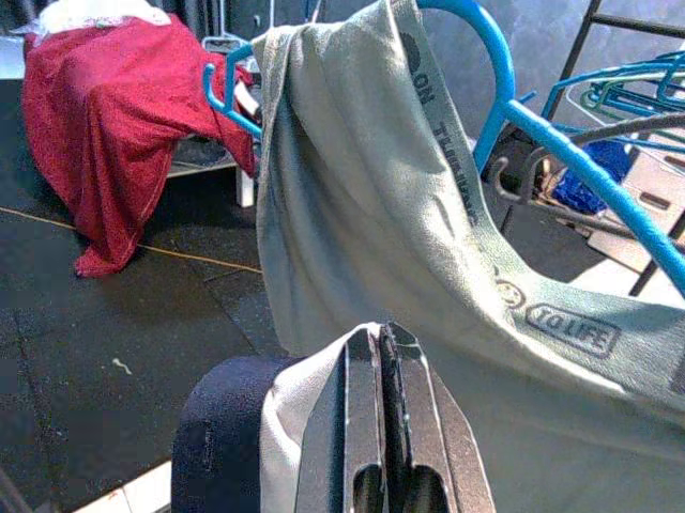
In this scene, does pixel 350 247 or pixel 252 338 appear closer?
pixel 350 247

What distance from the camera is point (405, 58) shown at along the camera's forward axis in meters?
0.170

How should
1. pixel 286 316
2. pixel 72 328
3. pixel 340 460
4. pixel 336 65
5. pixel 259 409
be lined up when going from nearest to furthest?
1. pixel 340 460
2. pixel 259 409
3. pixel 336 65
4. pixel 286 316
5. pixel 72 328

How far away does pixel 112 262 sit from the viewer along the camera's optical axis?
1.214 meters

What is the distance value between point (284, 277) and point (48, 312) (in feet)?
3.599

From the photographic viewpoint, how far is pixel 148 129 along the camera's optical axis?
1.085m

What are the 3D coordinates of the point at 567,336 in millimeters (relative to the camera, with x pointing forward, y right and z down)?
(136, 70, 25)

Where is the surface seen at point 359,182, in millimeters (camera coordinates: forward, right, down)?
(192, 5, -33)

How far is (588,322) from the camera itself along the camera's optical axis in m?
0.136

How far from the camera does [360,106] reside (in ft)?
0.591

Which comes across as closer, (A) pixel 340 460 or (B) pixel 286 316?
(A) pixel 340 460

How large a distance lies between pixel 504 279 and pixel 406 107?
0.251 feet

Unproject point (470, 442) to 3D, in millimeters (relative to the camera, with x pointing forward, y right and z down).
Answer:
(72, 21, 32)

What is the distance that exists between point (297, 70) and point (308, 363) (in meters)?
0.138

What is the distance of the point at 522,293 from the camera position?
5.89 inches

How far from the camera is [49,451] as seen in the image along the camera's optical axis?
832 millimetres

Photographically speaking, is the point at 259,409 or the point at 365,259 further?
the point at 365,259

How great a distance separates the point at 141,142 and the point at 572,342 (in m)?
1.151

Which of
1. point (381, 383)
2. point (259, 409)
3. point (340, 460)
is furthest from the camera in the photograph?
point (259, 409)

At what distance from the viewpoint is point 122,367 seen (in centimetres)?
98.6

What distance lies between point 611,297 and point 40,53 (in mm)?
1687

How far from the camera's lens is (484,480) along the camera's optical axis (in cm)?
6.8
